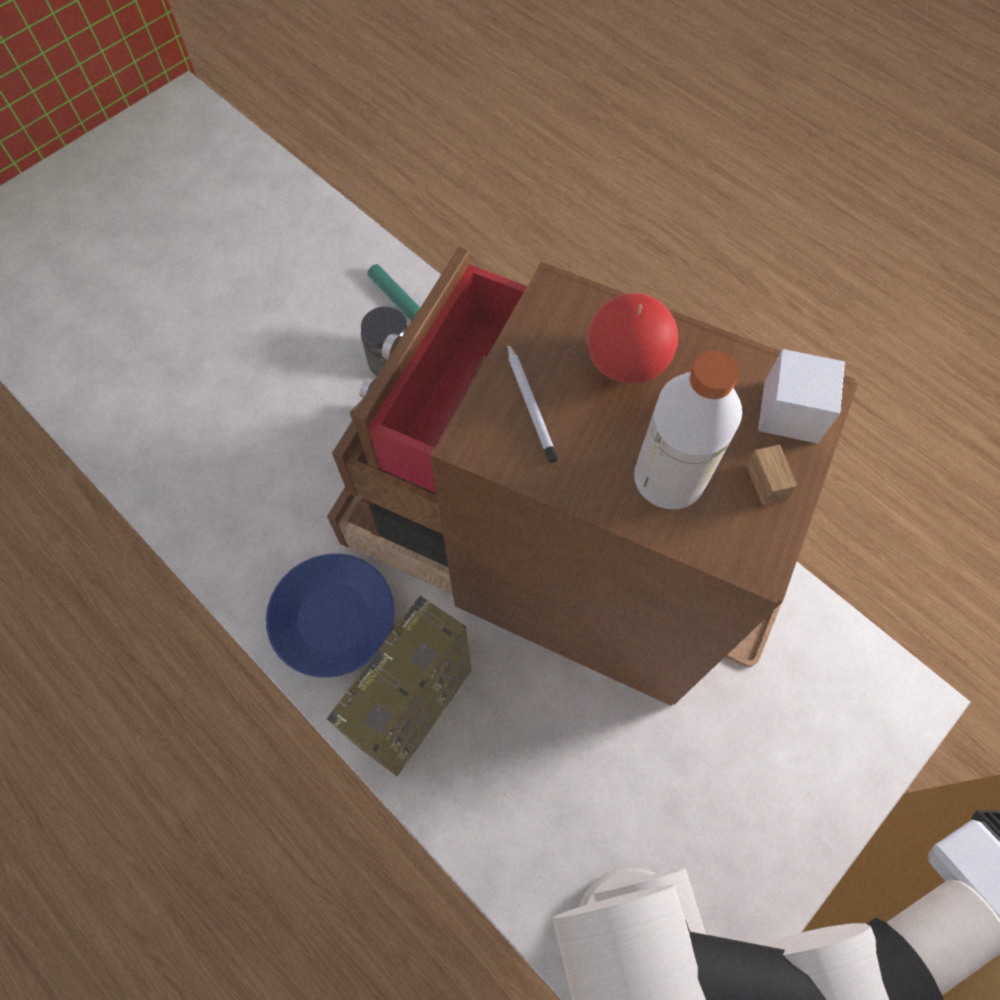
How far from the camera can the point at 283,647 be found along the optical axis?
105.3 cm

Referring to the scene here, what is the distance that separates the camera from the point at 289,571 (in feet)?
3.572

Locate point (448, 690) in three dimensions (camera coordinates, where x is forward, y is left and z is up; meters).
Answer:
(0.988, 0.062, -0.228)

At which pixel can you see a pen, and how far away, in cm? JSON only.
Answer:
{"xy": [532, 406], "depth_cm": 70.9}

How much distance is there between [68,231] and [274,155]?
14.21 inches

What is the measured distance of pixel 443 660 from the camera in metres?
0.862

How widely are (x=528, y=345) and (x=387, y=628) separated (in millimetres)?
469

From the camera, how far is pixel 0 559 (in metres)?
1.918

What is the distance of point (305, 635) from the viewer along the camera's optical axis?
1074 mm

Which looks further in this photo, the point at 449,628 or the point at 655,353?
the point at 449,628

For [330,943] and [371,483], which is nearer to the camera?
[371,483]

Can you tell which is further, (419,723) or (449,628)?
(419,723)

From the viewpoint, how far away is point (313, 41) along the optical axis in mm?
2645

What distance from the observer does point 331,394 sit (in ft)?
4.031

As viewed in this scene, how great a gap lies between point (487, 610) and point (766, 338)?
145.9 centimetres

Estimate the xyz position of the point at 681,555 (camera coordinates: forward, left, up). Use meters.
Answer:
(0.662, -0.145, -0.044)

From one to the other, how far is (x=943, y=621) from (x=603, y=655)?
1.246m

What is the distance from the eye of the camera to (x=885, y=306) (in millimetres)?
2222

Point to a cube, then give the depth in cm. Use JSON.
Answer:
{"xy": [801, 396], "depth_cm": 66.4}
